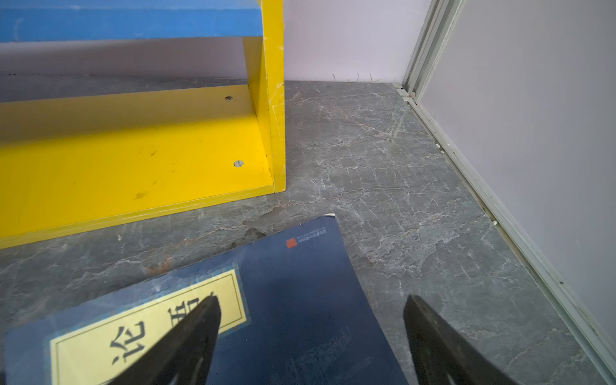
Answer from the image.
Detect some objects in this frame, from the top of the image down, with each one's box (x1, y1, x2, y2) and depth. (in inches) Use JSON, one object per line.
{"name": "yellow and blue shelf", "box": [0, 0, 286, 248], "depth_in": 8.2}
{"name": "dark blue book", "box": [5, 216, 407, 385], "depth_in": 5.6}

